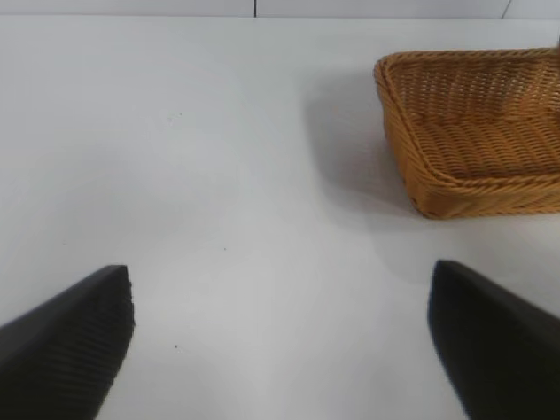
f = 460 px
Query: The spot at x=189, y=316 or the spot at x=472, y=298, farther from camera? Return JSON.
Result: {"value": "spot at x=189, y=316"}
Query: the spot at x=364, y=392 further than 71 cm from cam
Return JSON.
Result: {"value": false}
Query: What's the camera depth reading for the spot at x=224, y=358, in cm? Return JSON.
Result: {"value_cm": 36.7}
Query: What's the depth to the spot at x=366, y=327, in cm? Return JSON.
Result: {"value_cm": 38.9}
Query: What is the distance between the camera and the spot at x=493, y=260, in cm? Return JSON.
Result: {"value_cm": 43.7}
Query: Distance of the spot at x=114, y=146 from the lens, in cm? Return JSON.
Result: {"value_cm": 49.8}
